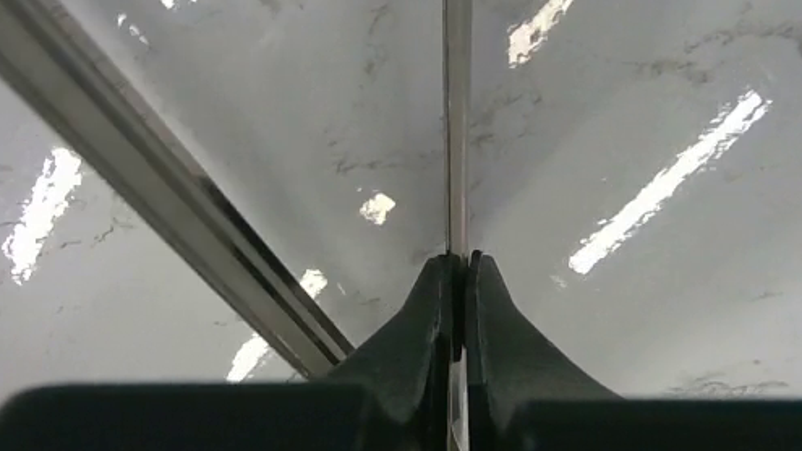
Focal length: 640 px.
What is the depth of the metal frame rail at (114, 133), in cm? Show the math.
Actual span ~ 1.6 cm
Opposite edges: (85, 159), (148, 105)
Span in the image = sqrt((148 - 85)**2 + (159 - 105)**2) = 83 px
Depth = focal length * actual span / span in the image = 640 * 1.6 / 83 = 12.3 cm
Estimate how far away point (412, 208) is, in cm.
15.1
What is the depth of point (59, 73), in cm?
11.8
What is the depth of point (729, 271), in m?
0.171
